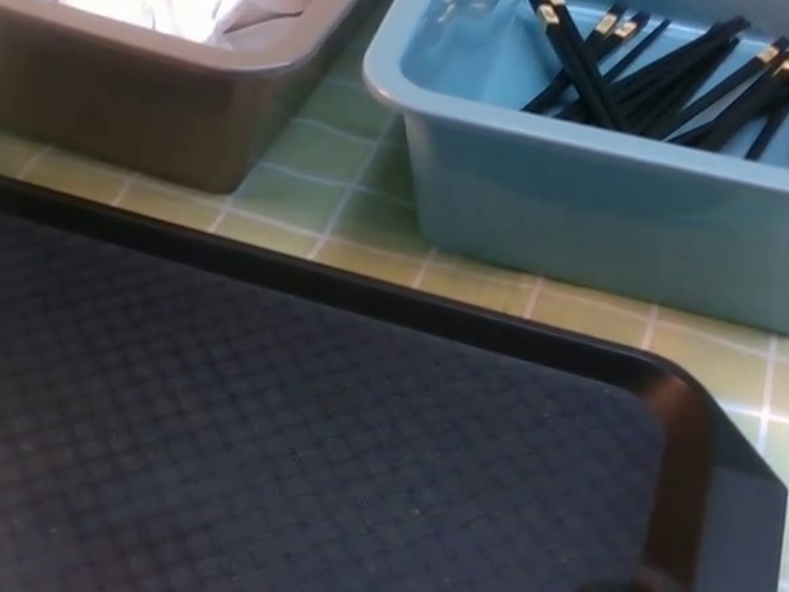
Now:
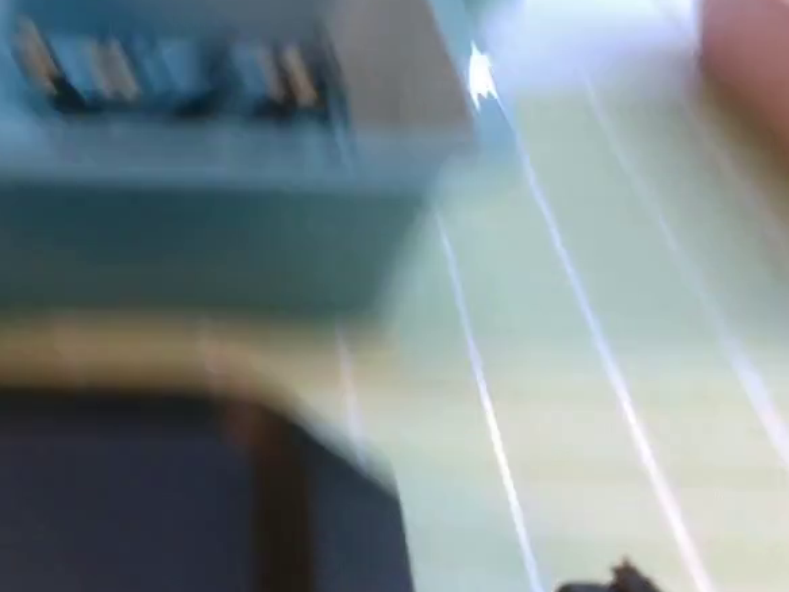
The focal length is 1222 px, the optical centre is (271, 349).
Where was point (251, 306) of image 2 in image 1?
[697, 297]
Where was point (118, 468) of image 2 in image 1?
[556, 412]
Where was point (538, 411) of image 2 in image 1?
out of view
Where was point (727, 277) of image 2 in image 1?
out of view
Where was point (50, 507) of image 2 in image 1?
[499, 430]
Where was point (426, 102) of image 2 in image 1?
out of view
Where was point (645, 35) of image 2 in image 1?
out of view
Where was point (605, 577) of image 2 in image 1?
out of view
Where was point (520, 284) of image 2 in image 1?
out of view
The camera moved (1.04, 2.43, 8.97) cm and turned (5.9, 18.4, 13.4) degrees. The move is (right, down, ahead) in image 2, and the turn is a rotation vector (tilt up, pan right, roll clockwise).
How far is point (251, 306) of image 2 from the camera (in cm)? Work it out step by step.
In image 1: (697, 297)
Lens distortion: small
Corrected for the turn = (697, 297) rotated by (-5.9, -18.4, -13.4) degrees = (283, 375)
Disparity in y = 375 - 306 = 69 px
Pixels from centre = 375 - 349 = 26 px
Depth = (focal length * move down - pixels from centre * move ahead) / disparity = (1222 * 2.43 - 26 * 8.97) / 69 = (2969.46 - 233.22) / 69 = 2736.24 / 69 = 39.7 cm
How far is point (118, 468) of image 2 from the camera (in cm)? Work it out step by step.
In image 1: (556, 412)
Lens distortion: small
Corrected for the turn = (556, 412) rotated by (-5.9, -18.4, -13.4) degrees = (184, 515)
Disparity in x = 184 - 118 = 66 px
Pixels from centre = 184 - 271 = -87 px
Depth = (focal length * move right - pixels from centre * move ahead) / disparity = (1222 * 1.04 - (-87) * 8.97) / 66 = (1270.88 - (-780.39)) / 66 = 2051.27 / 66 = 31.1 cm
